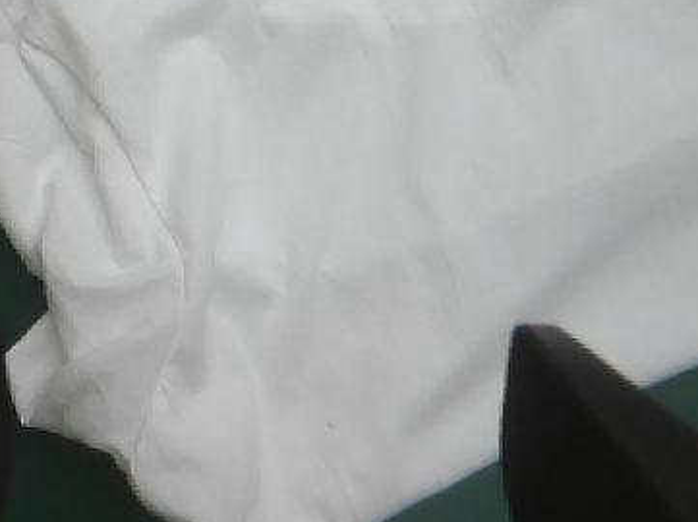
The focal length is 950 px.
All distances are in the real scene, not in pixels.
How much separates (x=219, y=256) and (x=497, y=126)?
12.7 cm

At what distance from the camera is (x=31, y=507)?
0.355 metres

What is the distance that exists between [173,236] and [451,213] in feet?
0.368

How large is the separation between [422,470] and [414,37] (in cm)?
17.2

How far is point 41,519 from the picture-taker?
1.164 ft

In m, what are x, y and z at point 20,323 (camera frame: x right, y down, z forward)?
(-0.125, 0.024, 0.361)

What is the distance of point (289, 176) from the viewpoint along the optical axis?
0.378 meters

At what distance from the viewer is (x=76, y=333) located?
336mm

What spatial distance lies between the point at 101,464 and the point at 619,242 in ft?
0.726

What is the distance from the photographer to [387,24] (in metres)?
0.395

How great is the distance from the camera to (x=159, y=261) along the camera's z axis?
1.163 feet

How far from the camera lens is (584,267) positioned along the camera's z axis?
0.399 m

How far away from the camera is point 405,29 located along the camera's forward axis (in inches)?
15.58

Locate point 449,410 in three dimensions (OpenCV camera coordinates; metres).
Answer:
(0.038, 0.056, 0.381)

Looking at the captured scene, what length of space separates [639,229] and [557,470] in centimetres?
31.4

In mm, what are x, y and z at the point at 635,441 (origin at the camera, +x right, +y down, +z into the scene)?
(26, 16, 94)

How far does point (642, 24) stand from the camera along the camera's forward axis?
0.416 meters

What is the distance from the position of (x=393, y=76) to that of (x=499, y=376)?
12.6cm
